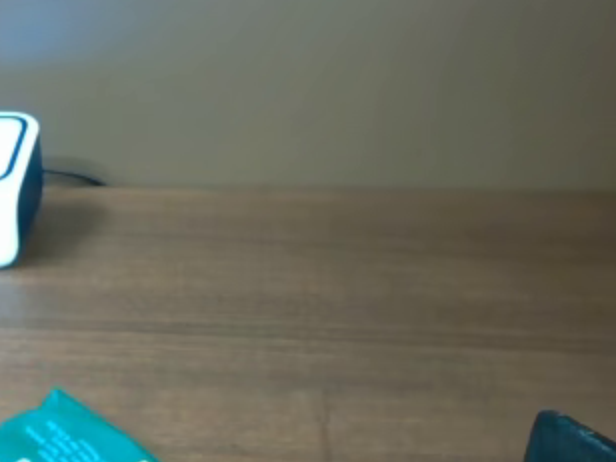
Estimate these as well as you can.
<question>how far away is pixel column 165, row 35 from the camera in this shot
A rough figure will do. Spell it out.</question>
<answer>Fifty-six centimetres.</answer>
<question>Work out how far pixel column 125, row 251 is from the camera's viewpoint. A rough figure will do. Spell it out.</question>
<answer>Fifty-one centimetres.</answer>
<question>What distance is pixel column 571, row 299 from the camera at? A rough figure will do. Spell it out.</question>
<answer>Fifty centimetres.</answer>
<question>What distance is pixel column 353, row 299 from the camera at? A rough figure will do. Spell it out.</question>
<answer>Forty-eight centimetres.</answer>
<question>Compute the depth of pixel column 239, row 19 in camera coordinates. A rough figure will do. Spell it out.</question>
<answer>Fifty-seven centimetres.</answer>
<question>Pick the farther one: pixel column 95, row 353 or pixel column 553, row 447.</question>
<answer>Pixel column 95, row 353.</answer>
